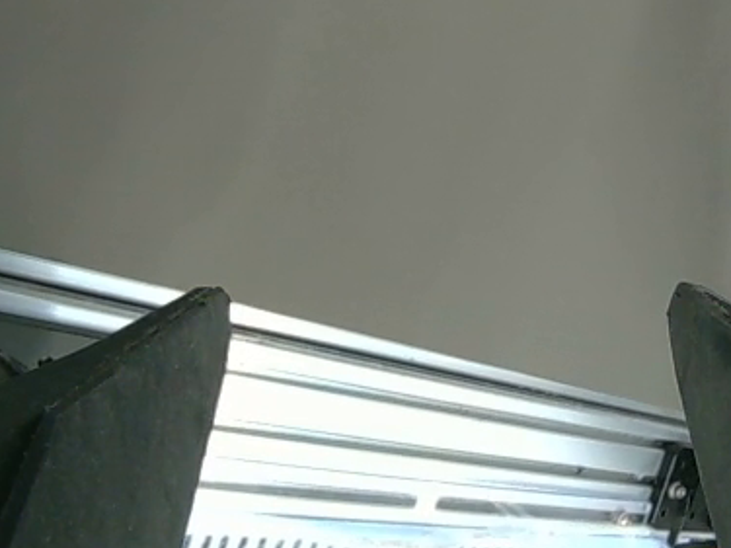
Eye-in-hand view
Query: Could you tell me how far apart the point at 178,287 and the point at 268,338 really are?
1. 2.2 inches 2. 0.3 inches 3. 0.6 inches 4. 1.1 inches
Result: 1. 2.2 inches
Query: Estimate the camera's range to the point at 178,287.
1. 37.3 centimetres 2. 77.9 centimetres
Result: 1. 37.3 centimetres
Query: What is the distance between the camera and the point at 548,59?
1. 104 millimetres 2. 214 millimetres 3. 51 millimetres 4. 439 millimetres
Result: 4. 439 millimetres
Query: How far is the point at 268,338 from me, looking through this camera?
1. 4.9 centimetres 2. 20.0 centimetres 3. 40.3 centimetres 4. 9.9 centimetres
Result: 3. 40.3 centimetres
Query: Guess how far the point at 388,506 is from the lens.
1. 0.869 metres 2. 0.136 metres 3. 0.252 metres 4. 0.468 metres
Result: 4. 0.468 metres
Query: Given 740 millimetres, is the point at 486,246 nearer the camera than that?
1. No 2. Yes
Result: 2. Yes
